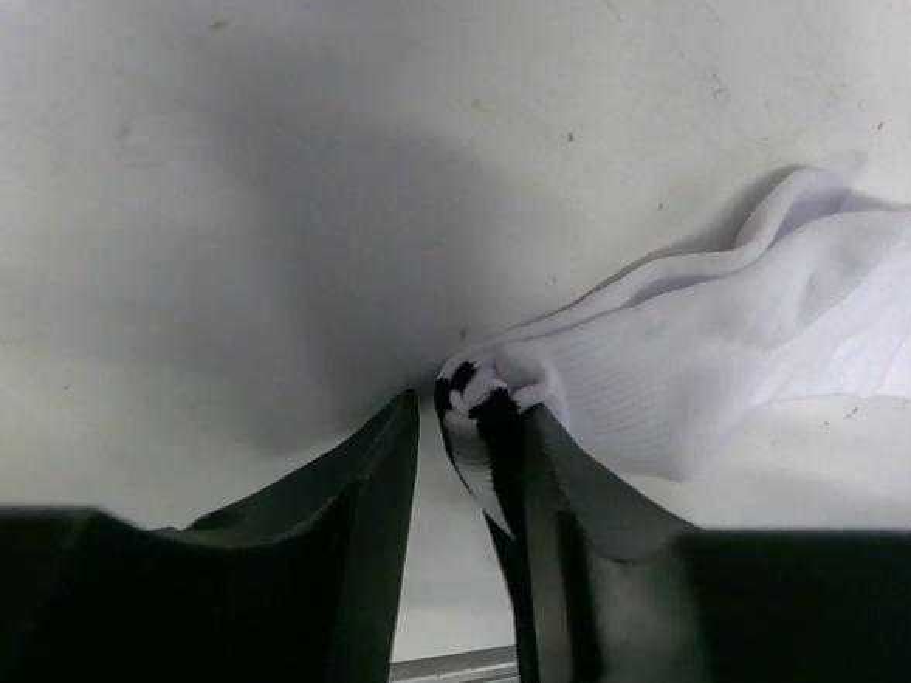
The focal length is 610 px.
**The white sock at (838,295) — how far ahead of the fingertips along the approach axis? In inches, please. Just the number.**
1.9

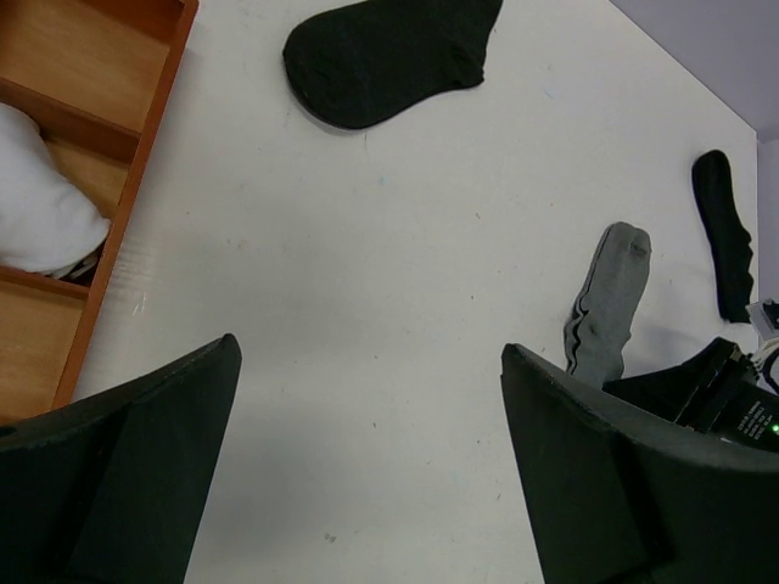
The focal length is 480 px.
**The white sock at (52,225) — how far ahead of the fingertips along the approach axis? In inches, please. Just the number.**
3.1

